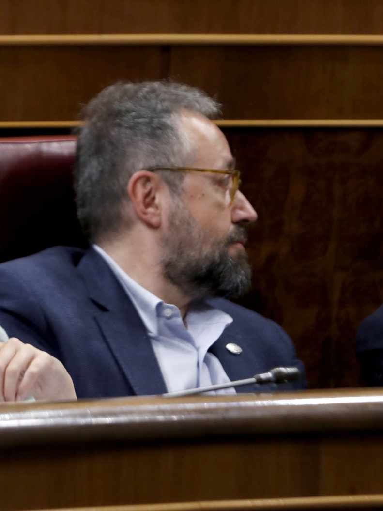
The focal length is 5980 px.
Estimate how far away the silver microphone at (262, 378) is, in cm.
653.8
